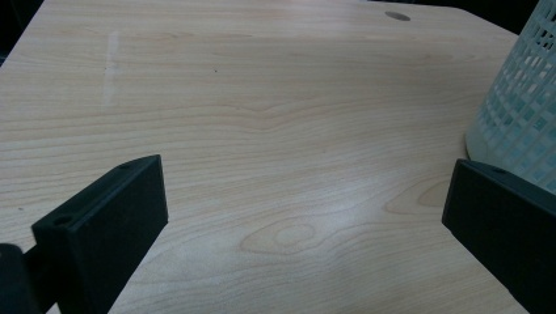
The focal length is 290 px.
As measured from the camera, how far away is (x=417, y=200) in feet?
0.646

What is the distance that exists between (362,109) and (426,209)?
11.7cm

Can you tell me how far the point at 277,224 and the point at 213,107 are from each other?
12.1 centimetres

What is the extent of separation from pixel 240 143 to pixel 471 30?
1.777ft

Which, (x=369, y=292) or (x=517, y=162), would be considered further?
(x=517, y=162)

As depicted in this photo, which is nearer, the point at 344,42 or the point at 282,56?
the point at 282,56

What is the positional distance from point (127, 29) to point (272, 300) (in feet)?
1.082

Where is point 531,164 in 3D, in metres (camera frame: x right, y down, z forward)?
(0.161, 0.004, 0.179)

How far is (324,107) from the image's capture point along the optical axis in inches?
10.38

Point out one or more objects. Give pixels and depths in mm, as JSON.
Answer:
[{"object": "table", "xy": [262, 98], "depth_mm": 259}, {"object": "white lattice basket", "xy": [518, 111], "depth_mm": 189}]

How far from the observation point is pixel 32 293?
46mm

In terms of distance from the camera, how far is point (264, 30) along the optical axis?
14.95 inches

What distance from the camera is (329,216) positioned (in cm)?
17.7

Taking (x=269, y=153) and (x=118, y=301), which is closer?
(x=118, y=301)

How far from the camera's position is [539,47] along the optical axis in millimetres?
180

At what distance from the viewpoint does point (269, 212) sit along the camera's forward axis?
172mm

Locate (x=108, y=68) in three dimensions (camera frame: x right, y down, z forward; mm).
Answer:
(-155, -81, 258)

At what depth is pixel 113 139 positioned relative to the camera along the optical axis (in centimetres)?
19.8
